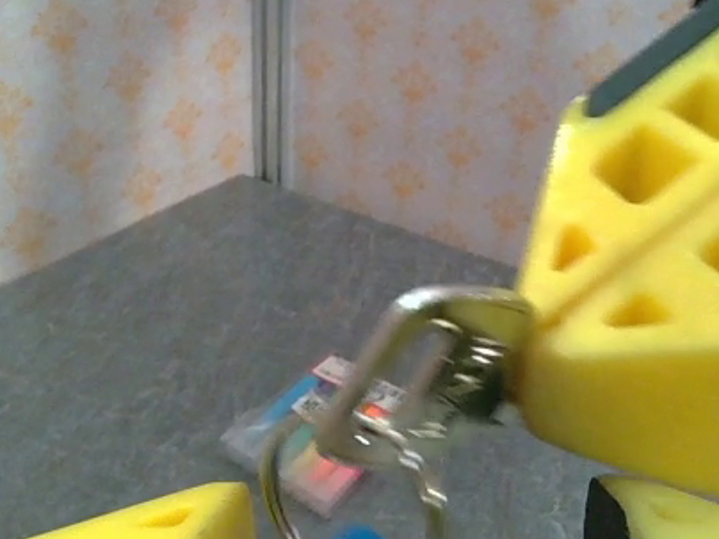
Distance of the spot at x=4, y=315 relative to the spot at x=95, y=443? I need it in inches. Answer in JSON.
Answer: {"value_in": 7.8}
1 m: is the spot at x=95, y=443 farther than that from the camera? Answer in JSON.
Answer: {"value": false}
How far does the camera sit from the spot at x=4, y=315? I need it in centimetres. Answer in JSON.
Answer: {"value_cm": 64.7}
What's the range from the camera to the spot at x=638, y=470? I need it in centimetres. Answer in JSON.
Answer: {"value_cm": 8.2}
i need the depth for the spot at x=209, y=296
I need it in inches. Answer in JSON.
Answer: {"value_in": 27.2}
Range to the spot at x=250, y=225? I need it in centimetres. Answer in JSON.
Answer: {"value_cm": 82.4}
